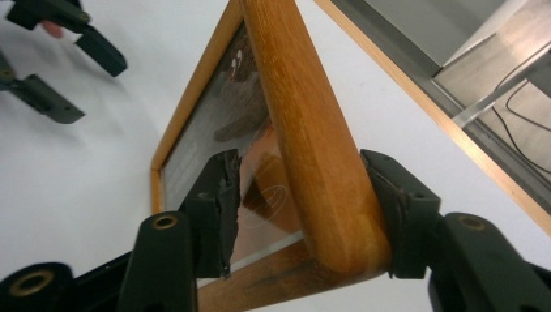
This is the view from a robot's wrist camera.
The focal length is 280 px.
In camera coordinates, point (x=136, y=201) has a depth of 219 mm.
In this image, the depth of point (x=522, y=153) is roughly 1510 mm.
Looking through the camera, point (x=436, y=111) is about 395 mm away.
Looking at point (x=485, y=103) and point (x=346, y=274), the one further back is point (x=485, y=103).
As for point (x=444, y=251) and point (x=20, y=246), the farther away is point (x=20, y=246).
